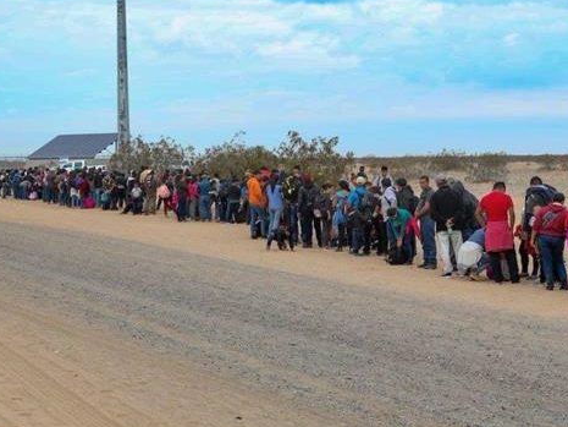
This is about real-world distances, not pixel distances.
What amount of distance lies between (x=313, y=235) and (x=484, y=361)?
46.3 ft

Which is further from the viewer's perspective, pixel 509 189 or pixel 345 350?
pixel 509 189

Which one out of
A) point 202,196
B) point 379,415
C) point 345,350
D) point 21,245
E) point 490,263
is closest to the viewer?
point 379,415

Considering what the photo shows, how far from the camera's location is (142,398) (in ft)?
26.8

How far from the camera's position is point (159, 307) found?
1315 centimetres

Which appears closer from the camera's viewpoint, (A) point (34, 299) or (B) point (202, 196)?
(A) point (34, 299)

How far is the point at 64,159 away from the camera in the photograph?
7507 cm

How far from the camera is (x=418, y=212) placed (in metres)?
17.6

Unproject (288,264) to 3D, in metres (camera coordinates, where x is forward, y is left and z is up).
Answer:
(18.49, -0.09, -0.97)

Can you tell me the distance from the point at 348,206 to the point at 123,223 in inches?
433

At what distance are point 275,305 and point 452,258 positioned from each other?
4748 mm

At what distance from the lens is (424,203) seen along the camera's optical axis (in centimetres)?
1746

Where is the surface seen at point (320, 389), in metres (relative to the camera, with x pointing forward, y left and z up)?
(8.63, -0.32, -1.54)

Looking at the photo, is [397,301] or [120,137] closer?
[397,301]

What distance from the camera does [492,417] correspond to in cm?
780

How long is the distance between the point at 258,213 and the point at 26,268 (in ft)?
24.1

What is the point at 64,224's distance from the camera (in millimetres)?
28986

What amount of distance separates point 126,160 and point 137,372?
39.7m

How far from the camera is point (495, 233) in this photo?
622 inches

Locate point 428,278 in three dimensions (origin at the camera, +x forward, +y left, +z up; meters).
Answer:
(16.65, -2.43, -1.09)

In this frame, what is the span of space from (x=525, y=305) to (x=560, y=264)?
187cm

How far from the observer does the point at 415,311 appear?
1299 centimetres

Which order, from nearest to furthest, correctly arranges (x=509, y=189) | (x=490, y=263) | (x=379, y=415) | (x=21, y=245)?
(x=379, y=415) → (x=490, y=263) → (x=21, y=245) → (x=509, y=189)
